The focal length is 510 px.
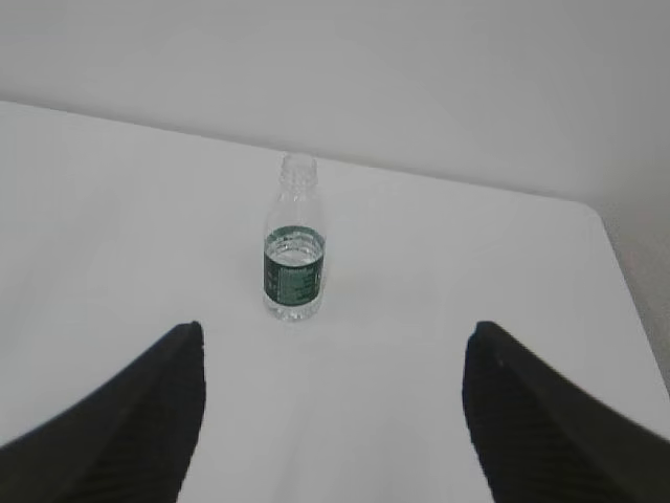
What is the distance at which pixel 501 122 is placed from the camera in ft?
2.358

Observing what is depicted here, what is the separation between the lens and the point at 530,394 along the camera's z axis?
0.087 metres

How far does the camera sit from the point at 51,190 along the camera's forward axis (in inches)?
25.33

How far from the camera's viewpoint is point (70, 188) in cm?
65.1

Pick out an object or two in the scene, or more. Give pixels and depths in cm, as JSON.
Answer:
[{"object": "bottle", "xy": [294, 244], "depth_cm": 46.1}]

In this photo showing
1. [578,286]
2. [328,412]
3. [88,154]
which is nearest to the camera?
[328,412]

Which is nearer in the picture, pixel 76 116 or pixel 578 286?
pixel 578 286

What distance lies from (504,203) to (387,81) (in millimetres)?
236

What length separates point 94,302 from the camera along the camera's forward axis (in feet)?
1.674

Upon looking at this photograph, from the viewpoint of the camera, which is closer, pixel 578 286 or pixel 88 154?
pixel 578 286

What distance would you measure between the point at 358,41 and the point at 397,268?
1.018 ft

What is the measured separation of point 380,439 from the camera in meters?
0.426

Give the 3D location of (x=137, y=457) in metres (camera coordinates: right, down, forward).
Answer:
(-0.031, 0.035, 0.081)

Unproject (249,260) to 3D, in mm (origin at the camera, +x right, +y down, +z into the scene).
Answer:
(-99, 31, 580)

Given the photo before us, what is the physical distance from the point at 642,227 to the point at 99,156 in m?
0.791

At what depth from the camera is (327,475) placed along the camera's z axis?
399mm

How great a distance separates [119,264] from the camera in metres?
0.554

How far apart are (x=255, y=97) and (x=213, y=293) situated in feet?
1.141
